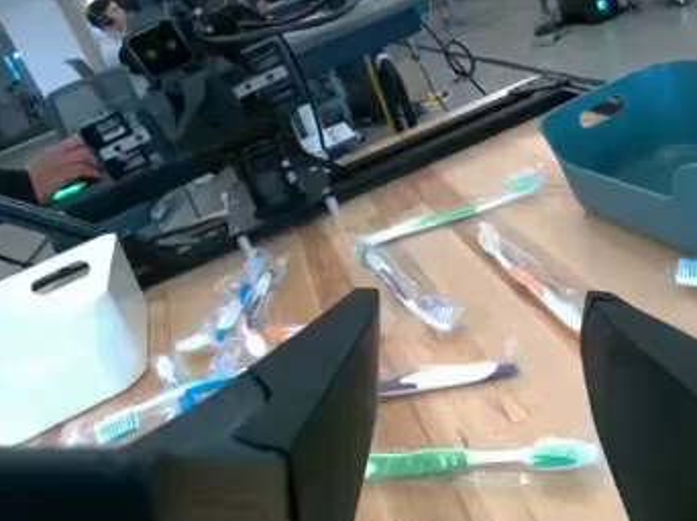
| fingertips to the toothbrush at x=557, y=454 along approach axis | 0.153 metres |
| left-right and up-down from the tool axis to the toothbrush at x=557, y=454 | right by 0.054 metres, down by 0.163 metres |
